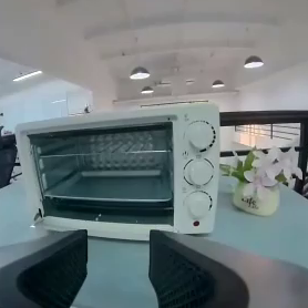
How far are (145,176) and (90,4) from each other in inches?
150.31

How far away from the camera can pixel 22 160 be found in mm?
305

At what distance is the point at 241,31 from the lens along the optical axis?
3738 millimetres

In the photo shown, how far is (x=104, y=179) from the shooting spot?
49.8cm

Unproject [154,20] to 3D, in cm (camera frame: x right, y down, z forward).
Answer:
(13.9, -310.2, 329.0)

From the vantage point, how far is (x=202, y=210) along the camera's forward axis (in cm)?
30.4

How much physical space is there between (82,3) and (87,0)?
0.141m

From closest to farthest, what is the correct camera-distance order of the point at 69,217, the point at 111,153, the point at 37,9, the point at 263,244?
the point at 263,244 < the point at 69,217 < the point at 111,153 < the point at 37,9

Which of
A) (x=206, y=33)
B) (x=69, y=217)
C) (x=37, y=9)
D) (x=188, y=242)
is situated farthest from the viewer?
(x=206, y=33)

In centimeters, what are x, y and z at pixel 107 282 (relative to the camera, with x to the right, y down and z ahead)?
(-6.5, 20.8, 22.3)

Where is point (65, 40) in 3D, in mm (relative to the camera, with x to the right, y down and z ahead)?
(-1844, -2517, 2843)

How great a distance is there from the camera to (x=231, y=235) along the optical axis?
34.0cm

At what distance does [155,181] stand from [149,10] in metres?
4.047

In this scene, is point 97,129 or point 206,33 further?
point 206,33

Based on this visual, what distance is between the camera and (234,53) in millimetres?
4748

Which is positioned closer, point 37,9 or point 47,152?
point 47,152

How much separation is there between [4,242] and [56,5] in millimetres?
4029

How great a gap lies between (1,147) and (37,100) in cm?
481.4

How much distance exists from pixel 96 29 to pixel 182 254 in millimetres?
4565

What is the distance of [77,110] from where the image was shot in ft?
15.695

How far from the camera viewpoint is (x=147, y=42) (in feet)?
13.350

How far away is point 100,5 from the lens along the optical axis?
2.570 m

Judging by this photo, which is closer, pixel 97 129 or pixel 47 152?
pixel 97 129
